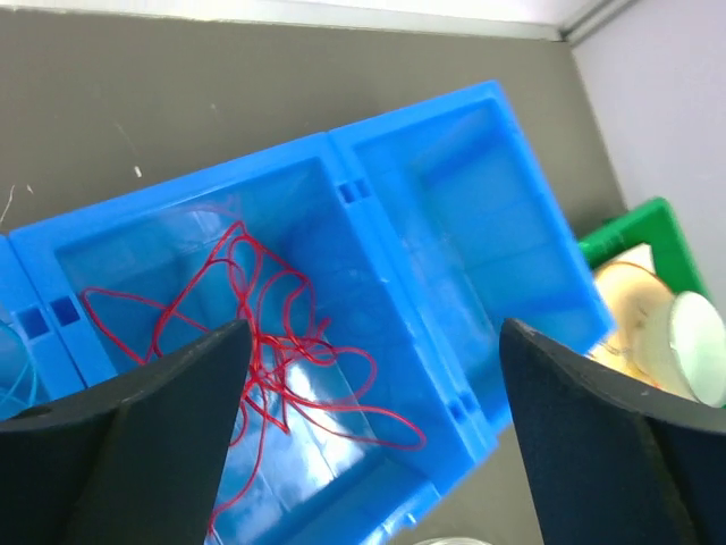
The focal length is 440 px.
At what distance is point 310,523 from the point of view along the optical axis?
0.986 feet

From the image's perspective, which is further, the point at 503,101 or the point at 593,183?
the point at 593,183

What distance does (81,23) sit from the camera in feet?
1.001

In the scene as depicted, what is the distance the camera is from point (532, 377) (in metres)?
0.116

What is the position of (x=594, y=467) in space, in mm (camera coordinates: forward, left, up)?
(84, -43, -37)

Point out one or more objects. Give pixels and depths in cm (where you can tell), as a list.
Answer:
- loose red cable [261,341]
- blue bin [454,375]: 25.1 cm
- thin blue cable [34,378]

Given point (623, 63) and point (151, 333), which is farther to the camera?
point (623, 63)

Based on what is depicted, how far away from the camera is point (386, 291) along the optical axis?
0.798 feet

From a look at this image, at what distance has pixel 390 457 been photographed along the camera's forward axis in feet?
1.086

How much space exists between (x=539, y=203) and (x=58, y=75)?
1.123 feet

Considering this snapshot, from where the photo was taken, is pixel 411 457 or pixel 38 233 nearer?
pixel 38 233

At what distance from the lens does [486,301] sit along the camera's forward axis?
40.0 cm

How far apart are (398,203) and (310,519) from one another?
25.7cm

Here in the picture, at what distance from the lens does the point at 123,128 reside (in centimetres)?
30.2

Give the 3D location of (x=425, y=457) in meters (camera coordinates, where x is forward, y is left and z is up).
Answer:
(0.287, -0.037, -0.119)

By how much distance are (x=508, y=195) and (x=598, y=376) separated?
26.7 cm

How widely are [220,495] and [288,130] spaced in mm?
273

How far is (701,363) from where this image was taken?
1.454 ft
